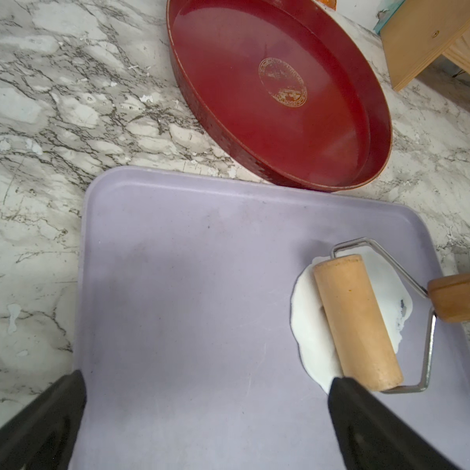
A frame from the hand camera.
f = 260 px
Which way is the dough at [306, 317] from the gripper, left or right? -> Right
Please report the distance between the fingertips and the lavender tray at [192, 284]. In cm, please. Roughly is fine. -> Around 11 cm
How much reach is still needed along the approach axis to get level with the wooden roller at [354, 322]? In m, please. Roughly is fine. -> Around 0.09 m
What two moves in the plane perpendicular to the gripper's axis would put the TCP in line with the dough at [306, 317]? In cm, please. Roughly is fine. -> Right 9 cm, then down 7 cm
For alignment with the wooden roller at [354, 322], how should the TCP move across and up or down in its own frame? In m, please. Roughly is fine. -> Right 0.11 m, then down 0.06 m
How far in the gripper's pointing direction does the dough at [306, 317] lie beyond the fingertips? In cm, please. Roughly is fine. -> Around 11 cm
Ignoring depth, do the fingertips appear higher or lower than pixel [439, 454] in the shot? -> Higher
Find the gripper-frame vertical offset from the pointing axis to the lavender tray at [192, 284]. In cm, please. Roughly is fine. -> Down 3 cm
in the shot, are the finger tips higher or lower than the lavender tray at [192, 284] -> Lower
